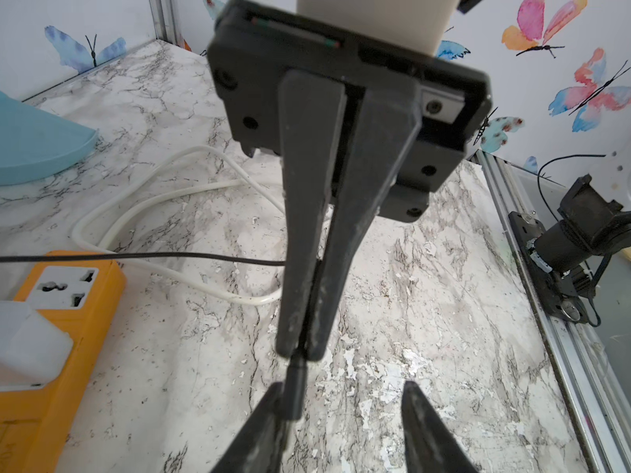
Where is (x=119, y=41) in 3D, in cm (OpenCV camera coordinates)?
(-32.9, -30.9, 49.0)

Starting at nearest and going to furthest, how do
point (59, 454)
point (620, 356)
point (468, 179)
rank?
point (59, 454) < point (620, 356) < point (468, 179)

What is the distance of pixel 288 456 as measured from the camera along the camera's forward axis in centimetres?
20.6

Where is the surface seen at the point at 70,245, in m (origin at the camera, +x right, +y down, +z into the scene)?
(-0.228, 0.008, 0.273)

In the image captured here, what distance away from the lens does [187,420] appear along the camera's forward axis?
0.208 metres

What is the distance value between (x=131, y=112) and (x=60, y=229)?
206 millimetres

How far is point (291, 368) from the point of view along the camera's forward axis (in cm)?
7.0

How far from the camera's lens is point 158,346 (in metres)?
0.235

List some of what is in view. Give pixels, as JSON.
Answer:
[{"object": "black plug", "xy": [295, 385]}]

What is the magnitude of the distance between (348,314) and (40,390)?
0.233m

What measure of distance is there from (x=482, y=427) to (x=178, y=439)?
270mm

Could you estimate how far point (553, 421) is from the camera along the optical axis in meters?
0.262

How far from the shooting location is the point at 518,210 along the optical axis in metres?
0.500

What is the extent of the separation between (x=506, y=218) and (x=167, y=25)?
75.5 centimetres

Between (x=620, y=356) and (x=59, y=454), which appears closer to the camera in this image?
(x=59, y=454)

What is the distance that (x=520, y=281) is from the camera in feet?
1.252

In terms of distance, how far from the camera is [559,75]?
1.604 feet
